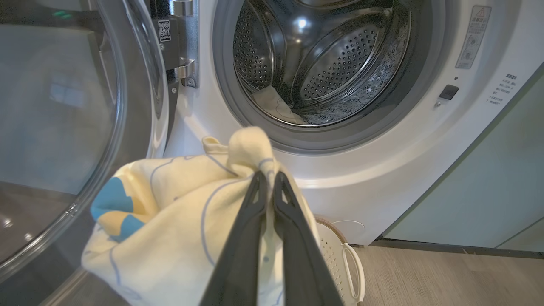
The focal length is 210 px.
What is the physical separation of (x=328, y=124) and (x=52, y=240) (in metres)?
0.443

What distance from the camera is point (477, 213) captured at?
19.63 inches

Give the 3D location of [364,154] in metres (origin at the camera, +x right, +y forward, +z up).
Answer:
(0.183, 0.408, -0.013)

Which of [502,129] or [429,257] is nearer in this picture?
[502,129]

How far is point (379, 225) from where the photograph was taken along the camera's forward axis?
0.532m

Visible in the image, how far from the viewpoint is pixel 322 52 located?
1.964ft

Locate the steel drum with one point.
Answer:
[339,64]

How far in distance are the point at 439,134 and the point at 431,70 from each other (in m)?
0.122

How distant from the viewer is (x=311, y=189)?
1.463ft

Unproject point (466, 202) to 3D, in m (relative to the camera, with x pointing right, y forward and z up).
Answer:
(0.459, 0.470, -0.128)

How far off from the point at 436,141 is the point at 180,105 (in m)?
0.447

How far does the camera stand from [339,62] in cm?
61.9

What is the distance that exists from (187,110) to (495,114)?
0.512 meters

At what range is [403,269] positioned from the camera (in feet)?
1.961

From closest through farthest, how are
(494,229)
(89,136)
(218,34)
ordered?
(89,136), (218,34), (494,229)

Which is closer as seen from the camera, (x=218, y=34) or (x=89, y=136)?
(x=89, y=136)

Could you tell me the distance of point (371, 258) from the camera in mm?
601

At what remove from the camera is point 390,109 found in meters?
0.353
